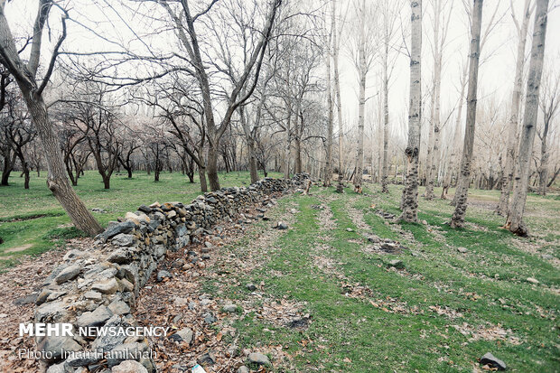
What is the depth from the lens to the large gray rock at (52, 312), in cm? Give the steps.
Edge pixels: (35, 312), (67, 311)
Real span across the view ≈ 35.4 cm
Apparent span = √((67 - 35)² + (312 - 311)²) = 32 px
Focal length ≈ 250 px
Distance = focal length · real span / apparent span = 250 · 35.4 / 32 = 276.6 cm
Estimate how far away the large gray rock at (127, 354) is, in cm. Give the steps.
Edge pixels: (107, 356), (147, 348)
Real span across the view ≈ 37.6 cm
Apparent span = √((147 - 107)² + (356 - 348)²) = 41 px
Distance = focal length · real span / apparent span = 250 · 37.6 / 41 = 229.3 cm
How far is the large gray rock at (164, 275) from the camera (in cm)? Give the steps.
Edge pixels: (156, 276), (172, 276)
Real span across the view ≈ 30.0 cm
Apparent span = 172 - 156 = 16 px
Distance = focal length · real span / apparent span = 250 · 30.0 / 16 = 468.8 cm
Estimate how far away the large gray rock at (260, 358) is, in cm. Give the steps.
Edge pixels: (247, 357), (270, 362)
Real span across the view ≈ 27.3 cm
Apparent span = √((270 - 247)² + (362 - 357)²) = 24 px
Distance = focal length · real span / apparent span = 250 · 27.3 / 24 = 284.4 cm
